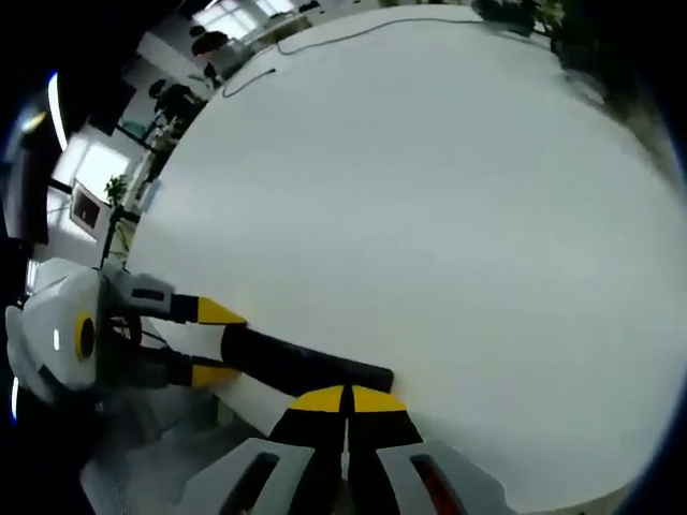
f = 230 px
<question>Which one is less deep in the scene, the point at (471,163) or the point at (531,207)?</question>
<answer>point at (531,207)</answer>
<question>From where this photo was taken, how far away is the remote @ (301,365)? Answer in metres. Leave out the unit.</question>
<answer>0.148</answer>
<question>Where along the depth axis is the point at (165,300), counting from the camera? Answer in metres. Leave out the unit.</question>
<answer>0.131</answer>
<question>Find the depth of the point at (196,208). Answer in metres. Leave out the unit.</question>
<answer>0.289</answer>
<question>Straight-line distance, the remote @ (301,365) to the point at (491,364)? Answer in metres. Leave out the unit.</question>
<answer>0.124</answer>
